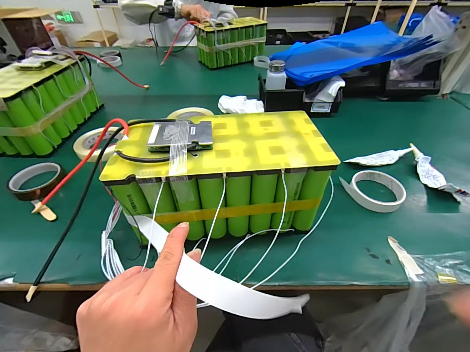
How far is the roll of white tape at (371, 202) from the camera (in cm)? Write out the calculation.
Edges: (339, 177), (405, 199)
Physical size ≈ 12.7 cm
Apparent size = √((405 - 339)² + (199 - 177)²) = 70 px
Focal length ≈ 230 px
Distance = focal length × physical size / apparent size = 230 × 12.7 / 70 = 41.7 cm
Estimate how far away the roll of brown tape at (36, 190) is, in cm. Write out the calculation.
Edges: (16, 198), (59, 164)
Physical size ≈ 10.9 cm
Apparent size = √((59 - 16)² + (198 - 164)²) = 55 px
Distance = focal length × physical size / apparent size = 230 × 10.9 / 55 = 45.6 cm
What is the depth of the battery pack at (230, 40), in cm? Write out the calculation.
Edges: (197, 47), (266, 37)
Physical size ≈ 29.3 cm
Apparent size = √((266 - 197)² + (47 - 37)²) = 70 px
Distance = focal length × physical size / apparent size = 230 × 29.3 / 70 = 96.3 cm
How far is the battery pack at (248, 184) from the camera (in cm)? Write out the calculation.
Edges: (98, 179), (340, 161)
Physical size ≈ 37.2 cm
Apparent size = √((340 - 98)² + (179 - 161)²) = 243 px
Distance = focal length × physical size / apparent size = 230 × 37.2 / 243 = 35.2 cm
